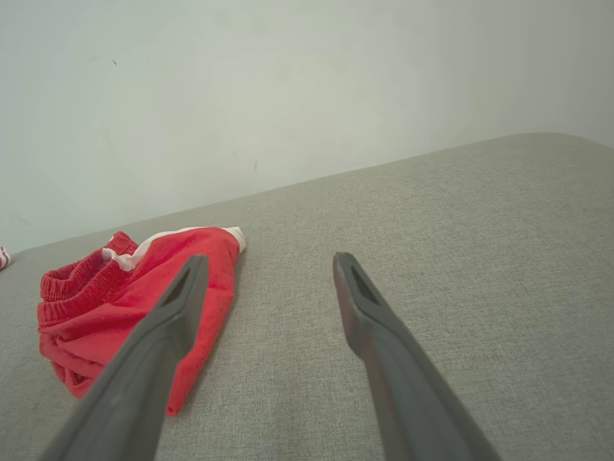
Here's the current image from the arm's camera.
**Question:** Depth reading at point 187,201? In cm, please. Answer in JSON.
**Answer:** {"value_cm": 66.0}

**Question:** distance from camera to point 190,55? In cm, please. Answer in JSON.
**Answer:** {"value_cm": 54.4}

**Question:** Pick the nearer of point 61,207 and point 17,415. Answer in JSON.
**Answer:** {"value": "point 17,415"}

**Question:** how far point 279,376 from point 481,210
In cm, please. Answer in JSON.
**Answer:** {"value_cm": 23.5}

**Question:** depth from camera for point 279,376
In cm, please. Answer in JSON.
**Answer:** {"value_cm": 19.7}

